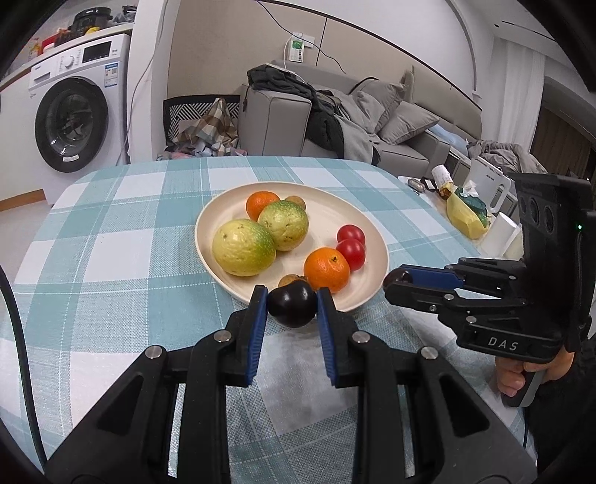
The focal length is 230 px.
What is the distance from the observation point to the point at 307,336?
0.546 ft

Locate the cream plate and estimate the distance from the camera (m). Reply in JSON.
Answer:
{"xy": [372, 227], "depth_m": 0.257}

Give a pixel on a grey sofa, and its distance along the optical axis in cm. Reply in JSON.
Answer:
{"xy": [275, 124], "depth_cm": 85.3}

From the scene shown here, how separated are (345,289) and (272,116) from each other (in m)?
0.82

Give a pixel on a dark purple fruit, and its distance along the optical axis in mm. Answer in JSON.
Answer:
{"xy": [291, 302], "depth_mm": 110}

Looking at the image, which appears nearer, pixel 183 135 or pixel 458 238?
pixel 458 238

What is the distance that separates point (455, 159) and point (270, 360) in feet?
5.77

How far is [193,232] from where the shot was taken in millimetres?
234

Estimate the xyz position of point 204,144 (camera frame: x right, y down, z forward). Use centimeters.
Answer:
(-54.3, -55.4, 129.0)

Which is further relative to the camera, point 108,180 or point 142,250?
point 108,180

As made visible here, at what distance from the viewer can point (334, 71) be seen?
1337 mm

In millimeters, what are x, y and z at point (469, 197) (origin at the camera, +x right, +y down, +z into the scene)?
(597, -118, 589)

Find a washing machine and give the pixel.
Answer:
(70, 111)

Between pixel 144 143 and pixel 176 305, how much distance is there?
1.07 m

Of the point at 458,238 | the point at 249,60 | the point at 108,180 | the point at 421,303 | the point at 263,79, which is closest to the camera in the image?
the point at 421,303

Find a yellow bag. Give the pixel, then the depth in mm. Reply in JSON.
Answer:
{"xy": [465, 216], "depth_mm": 516}

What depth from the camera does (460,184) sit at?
3.327ft

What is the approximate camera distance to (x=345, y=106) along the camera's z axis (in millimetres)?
1096

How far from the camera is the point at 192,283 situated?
0.606 ft

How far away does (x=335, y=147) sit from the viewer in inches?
38.62

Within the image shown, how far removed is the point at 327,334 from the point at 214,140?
143.7 centimetres

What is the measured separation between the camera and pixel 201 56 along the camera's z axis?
1053 millimetres
